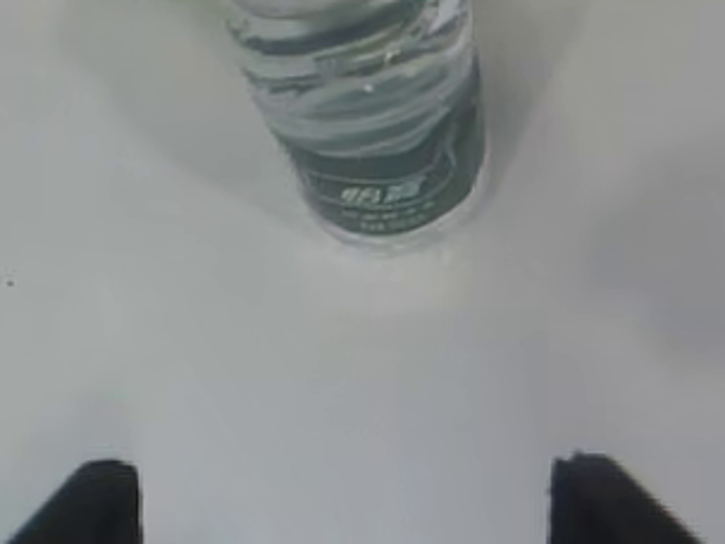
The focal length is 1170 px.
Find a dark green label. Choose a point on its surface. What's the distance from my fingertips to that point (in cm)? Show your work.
Where the fingertips would meet: pixel (343, 539), depth ≈ 12.0 cm
Dark green label: pixel (380, 196), depth ≈ 32.2 cm
Ahead = object depth - fingertip depth = 32.2 - 12.0 = 20.2 cm
Right of the fingertips ≈ 1.4 cm
Down from the fingertips ≈ -4.1 cm
Total distance = sqrt(ahead^2 + right^2 + down^2) = sqrt(20.2^2 + 1.4^2 + (-4.1)^2) = 20.7 cm
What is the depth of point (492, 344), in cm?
35.6
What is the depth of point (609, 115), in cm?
37.9
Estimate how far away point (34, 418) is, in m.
0.374
